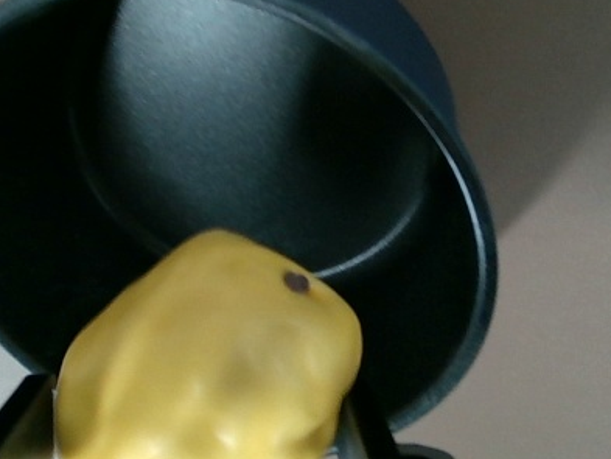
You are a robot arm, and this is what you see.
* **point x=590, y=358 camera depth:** 26.9 cm
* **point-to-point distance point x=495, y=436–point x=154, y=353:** 22.9 cm
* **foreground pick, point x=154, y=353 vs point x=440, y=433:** point x=154, y=353
